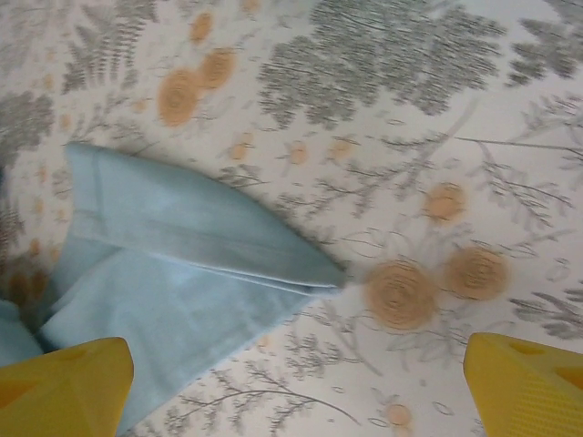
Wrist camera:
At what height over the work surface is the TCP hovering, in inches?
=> roughly 4.6in
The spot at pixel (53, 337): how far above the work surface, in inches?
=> roughly 1.2in
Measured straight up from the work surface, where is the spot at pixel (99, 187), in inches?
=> roughly 1.5in
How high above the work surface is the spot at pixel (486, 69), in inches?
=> roughly 0.0in
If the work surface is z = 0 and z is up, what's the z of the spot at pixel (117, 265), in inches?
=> roughly 0.6in
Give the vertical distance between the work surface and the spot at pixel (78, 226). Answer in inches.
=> roughly 1.5in
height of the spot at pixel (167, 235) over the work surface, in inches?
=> roughly 1.1in
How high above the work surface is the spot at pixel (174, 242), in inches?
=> roughly 1.1in
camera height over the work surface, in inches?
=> roughly 7.9in
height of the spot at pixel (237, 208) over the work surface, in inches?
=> roughly 0.7in
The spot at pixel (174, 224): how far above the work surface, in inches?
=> roughly 1.0in
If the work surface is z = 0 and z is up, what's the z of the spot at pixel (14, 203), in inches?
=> roughly 0.0in
